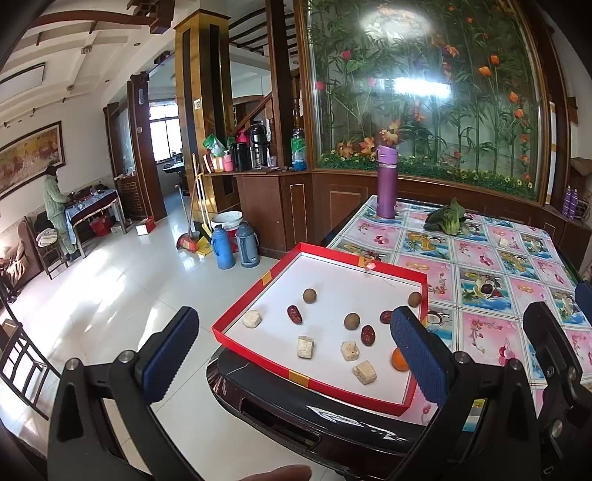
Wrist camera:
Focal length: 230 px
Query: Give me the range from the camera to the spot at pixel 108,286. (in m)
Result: 1.661 m
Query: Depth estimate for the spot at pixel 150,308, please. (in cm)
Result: 142.7 cm
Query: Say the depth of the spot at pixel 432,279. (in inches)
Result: 15.3 in
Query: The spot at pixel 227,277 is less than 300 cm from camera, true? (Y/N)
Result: Y
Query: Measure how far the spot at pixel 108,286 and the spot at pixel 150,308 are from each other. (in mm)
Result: 768 mm
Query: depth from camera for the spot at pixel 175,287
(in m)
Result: 1.655 m
